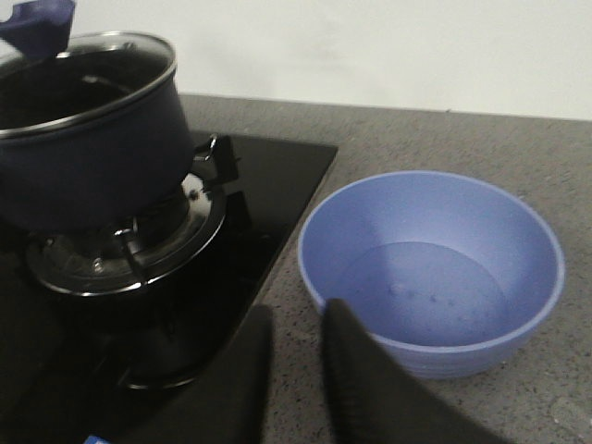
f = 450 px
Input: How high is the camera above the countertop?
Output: 26.5 cm
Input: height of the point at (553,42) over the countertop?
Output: 8.1 cm
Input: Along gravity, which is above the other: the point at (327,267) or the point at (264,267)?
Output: The point at (327,267)
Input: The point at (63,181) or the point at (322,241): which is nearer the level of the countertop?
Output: The point at (322,241)
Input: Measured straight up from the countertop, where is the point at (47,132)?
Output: 14.5 cm
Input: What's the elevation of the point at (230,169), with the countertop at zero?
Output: 2.9 cm
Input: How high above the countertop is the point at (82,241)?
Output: 3.5 cm
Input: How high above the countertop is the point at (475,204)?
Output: 6.2 cm
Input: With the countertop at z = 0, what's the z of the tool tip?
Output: 16.6 cm
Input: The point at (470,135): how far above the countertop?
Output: 0.0 cm
